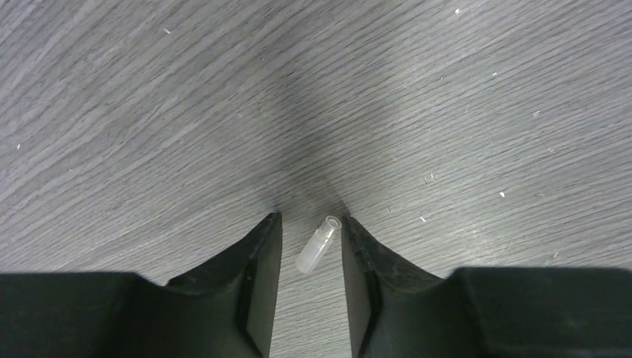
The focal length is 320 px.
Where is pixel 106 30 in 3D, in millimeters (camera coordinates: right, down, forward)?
(-73, -52, 111)

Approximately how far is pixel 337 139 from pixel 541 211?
9.7 cm

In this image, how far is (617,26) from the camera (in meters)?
0.10

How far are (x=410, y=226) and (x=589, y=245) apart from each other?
85 mm

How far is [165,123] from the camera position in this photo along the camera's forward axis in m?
0.13

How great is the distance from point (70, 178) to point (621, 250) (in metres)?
0.26

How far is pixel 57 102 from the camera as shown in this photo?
127 millimetres

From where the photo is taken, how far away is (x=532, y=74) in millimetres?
110

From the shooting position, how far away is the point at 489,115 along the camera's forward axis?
119 mm

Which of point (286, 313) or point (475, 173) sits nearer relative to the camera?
point (475, 173)

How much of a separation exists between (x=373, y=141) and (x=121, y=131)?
104mm

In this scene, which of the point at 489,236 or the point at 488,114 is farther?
the point at 489,236

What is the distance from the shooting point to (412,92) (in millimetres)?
116

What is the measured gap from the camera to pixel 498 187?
0.446 feet

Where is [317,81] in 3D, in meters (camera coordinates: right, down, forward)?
(0.001, -0.036, 0.116)

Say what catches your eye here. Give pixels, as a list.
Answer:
- small clear pen cap (318,245)

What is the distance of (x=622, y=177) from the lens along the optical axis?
0.13 m

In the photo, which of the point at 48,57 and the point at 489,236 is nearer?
the point at 48,57
